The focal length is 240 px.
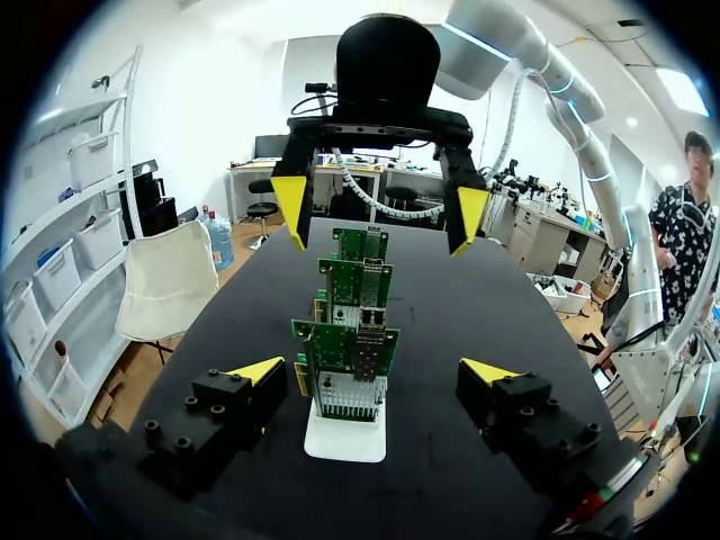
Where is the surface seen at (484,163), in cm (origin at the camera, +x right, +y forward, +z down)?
(146.1, 256.4, -144.1)

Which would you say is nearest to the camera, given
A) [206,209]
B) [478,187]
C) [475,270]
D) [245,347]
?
[478,187]

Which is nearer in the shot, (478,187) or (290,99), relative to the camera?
(478,187)

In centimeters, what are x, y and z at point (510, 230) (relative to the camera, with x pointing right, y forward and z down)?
(139.4, 205.4, -45.4)

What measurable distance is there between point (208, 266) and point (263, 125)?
105.86 inches

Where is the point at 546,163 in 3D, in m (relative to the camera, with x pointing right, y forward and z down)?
(2.386, 2.303, -1.522)

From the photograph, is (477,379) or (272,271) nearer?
(477,379)

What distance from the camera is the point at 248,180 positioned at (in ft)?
8.433

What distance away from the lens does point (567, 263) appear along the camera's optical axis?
1.689 meters

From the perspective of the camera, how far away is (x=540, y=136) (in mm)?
2148

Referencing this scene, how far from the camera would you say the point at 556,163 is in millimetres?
2259

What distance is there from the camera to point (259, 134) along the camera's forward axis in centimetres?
259.7

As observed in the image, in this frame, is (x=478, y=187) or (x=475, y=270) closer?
(x=478, y=187)

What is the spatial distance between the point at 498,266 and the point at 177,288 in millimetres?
1369

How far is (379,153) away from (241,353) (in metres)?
2.786

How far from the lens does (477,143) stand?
2.453m

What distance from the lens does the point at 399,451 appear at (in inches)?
7.51

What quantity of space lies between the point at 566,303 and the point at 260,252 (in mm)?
2252

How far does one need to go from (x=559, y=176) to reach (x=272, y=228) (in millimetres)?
3887

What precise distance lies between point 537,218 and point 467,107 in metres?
1.792

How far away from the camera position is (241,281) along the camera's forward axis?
15.99 inches

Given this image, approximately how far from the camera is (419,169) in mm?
2478

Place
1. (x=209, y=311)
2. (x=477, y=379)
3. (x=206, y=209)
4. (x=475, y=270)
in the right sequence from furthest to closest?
(x=206, y=209)
(x=475, y=270)
(x=209, y=311)
(x=477, y=379)
